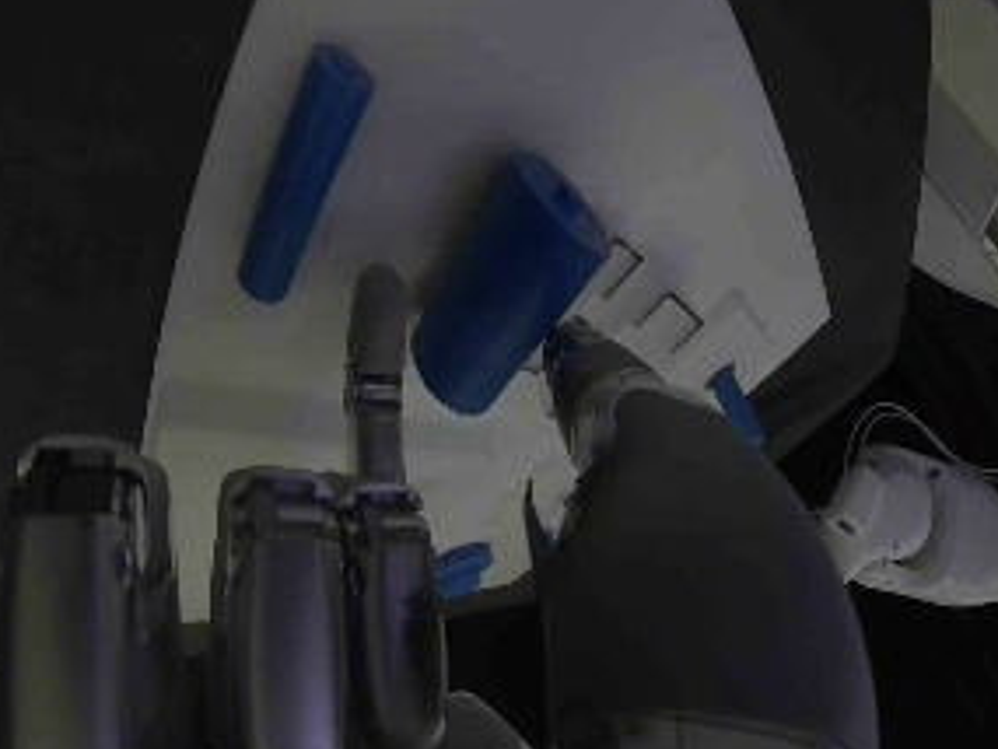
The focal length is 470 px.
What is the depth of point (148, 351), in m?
0.129
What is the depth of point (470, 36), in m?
0.093
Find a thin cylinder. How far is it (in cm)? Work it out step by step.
Pixel: (309, 169)
Opposite edges: (256, 300), (348, 54)
Span in pixels = sqrt((348 - 256)^2 + (300 - 54)^2) = 263 px
Actual span: about 5.2 cm
Distance from the camera = focal length * actual span / span in pixels = 470 * 5.2 / 263 = 9.3 cm
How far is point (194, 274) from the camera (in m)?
0.115
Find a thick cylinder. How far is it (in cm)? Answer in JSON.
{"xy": [506, 281], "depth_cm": 11.7}
